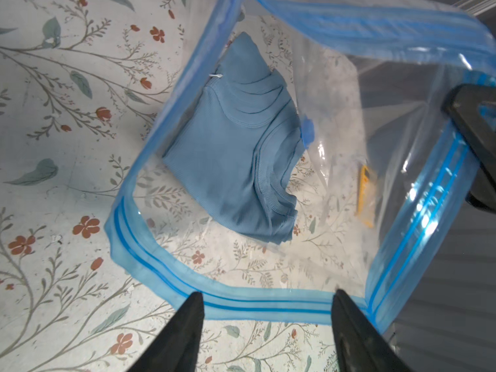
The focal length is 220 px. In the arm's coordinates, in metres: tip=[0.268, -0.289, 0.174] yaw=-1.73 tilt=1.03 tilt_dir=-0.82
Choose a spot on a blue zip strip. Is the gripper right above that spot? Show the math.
Blue zip strip: at (259, 302)
Going straight down, the gripper lands at: (142, 271)
Offset right in the picture: about 0.150 m
Offset up in the picture: about -0.048 m
Picture right, in the arm's axes = (cos(yaw), sin(yaw)) = (cos(-1.73), sin(-1.73)) = (-0.159, -0.987)
Picture up, in the arm's axes = (-sin(yaw), cos(yaw)) = (0.987, -0.159)
Move = offset right * picture right + offset up * picture up = 0.150 * (-0.159, -0.987) + (-0.048) * (0.987, -0.159) = (-0.071, -0.140) m
Goal = tip + move = (0.268, -0.289) + (-0.071, -0.140) = (0.197, -0.429) m
Length of the move = sqrt((-0.071)^2 + (-0.140)^2) = 0.157 m
Lined up (within 0.02 m)? 0.157 >= 0.02, so no
